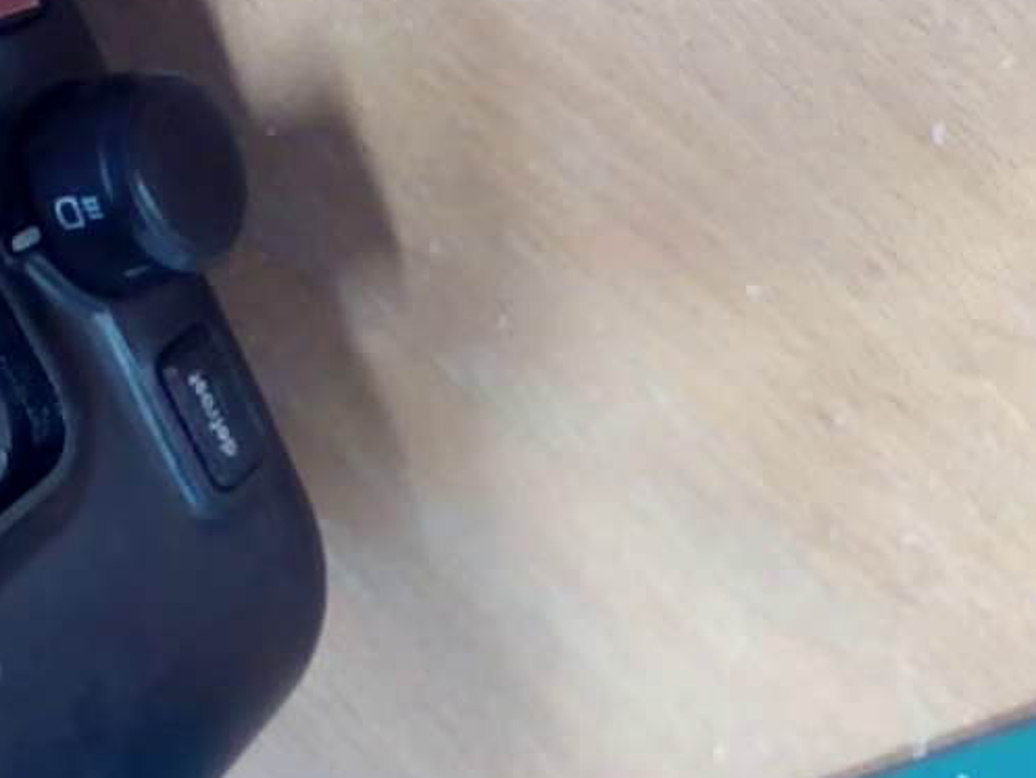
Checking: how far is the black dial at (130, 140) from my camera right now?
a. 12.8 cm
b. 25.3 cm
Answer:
b
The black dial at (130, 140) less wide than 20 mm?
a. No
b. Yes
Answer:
a
